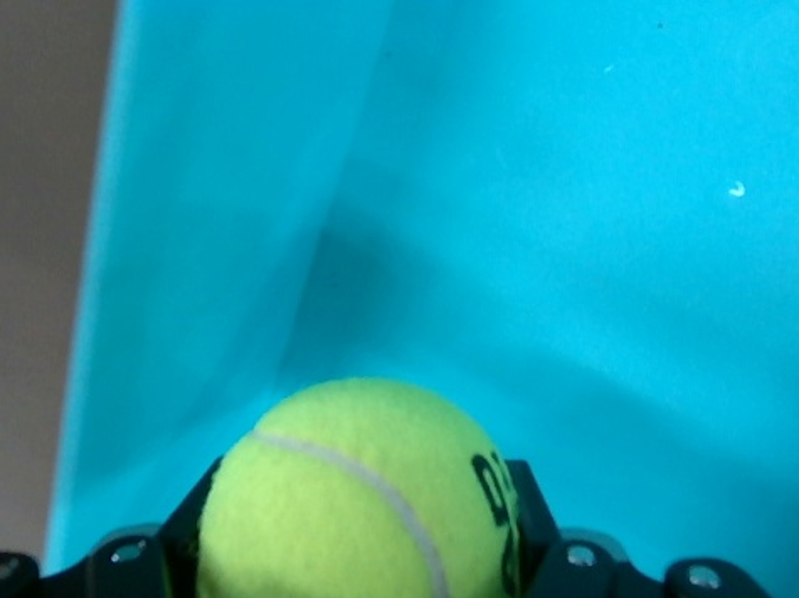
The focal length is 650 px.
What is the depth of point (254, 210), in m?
0.173
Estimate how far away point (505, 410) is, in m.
0.224
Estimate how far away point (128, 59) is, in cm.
10.9
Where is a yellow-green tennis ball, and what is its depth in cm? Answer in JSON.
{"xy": [357, 531], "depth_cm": 11.2}
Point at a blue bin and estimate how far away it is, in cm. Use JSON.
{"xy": [559, 136], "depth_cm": 19.0}
